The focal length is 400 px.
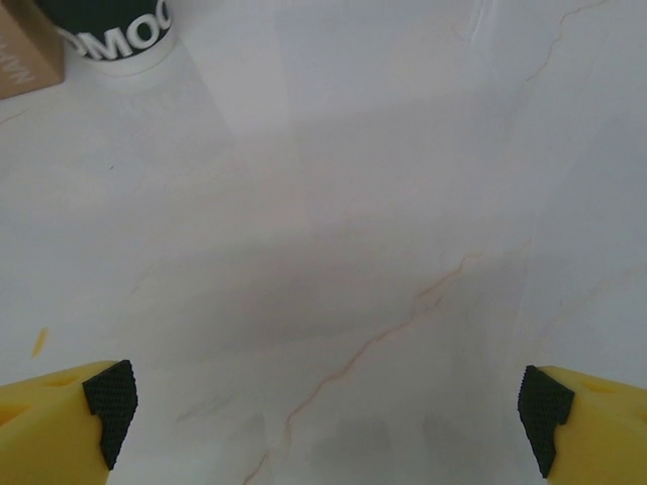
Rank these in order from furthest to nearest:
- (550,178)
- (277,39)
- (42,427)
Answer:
(277,39) > (550,178) > (42,427)

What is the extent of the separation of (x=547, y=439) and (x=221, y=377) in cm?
11.8

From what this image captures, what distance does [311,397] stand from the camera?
155 millimetres

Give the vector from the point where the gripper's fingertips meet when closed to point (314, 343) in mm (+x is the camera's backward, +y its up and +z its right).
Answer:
(-71, -8, -4)

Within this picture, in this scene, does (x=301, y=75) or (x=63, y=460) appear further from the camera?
(x=301, y=75)

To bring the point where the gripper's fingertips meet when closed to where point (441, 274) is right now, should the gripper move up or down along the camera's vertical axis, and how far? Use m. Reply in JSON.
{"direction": "up", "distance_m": 0.020}

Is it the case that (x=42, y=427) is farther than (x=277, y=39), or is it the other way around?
(x=277, y=39)

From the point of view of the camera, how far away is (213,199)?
201 mm

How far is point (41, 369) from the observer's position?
0.545 feet

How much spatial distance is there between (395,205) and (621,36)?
7.34 inches

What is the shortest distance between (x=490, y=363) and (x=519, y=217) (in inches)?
2.82

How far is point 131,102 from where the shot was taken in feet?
0.78

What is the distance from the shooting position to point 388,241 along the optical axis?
0.18 metres

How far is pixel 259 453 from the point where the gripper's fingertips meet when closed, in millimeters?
74

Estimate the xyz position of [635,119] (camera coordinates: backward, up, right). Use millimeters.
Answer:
(-209, 65, 167)

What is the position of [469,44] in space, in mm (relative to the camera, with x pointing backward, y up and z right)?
(-244, 123, 92)

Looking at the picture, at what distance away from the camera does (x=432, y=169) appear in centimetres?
20.2

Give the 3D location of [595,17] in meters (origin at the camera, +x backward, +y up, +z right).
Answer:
(-0.249, 0.142, 0.173)

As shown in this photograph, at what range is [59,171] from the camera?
216mm

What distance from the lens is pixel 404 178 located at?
0.20 metres

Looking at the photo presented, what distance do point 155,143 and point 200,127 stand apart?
27 mm

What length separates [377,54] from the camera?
0.803 ft

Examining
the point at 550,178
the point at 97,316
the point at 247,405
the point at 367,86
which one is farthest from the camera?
the point at 367,86

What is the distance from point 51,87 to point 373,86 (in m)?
0.20

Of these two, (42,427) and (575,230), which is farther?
(575,230)

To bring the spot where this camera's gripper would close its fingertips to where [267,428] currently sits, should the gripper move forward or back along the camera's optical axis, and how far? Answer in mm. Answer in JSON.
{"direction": "forward", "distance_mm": 57}

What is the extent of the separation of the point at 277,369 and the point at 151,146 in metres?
0.14
